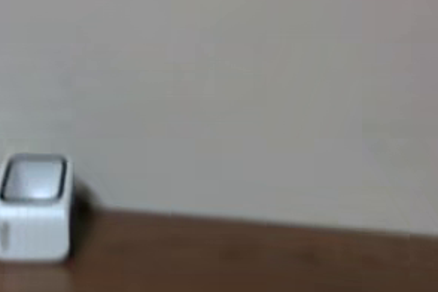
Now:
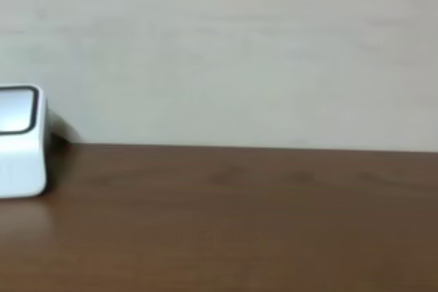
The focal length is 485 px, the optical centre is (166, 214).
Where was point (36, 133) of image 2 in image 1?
[63, 202]
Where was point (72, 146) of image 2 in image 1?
[94, 211]
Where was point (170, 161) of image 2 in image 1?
[186, 231]
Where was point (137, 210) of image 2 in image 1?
[153, 281]
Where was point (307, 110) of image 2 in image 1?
[318, 190]
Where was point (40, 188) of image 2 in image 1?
[64, 256]
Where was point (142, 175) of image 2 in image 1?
[159, 244]
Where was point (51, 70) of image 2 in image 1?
[79, 140]
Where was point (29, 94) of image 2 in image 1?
[58, 165]
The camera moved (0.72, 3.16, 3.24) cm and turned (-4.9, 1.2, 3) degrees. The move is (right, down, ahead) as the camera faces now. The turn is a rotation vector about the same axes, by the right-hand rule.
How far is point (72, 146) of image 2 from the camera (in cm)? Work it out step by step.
Same point in image 1: (94, 211)
Lens distortion: small
Without the rotation = (94, 211) rotated by (4.9, -1.2, -3) degrees = (82, 173)
Disparity in y = 173 - 146 = 27 px
Pixels from centre = 173 - 214 = -41 px
Depth = (focal length * move down - pixels from centre * move ahead) / disparity = (485 * 3.16 - (-41) * 3.24) / 27 = (1532.6 - (-132.84)) / 27 = 1665.44 / 27 = 61.7 cm
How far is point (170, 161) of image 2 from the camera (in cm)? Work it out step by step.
Same point in image 1: (186, 231)
Lens distortion: small
Without the rotation = (186, 231) rotated by (4.9, -1.2, -3) degrees = (176, 189)
Disparity in y = 189 - 161 = 28 px
Pixels from centre = 189 - 214 = -25 px
Depth = (focal length * move down - pixels from centre * move ahead) / disparity = (485 * 3.16 - (-25) * 3.24) / 28 = (1532.6 - (-81)) / 28 = 1613.6 / 28 = 57.6 cm
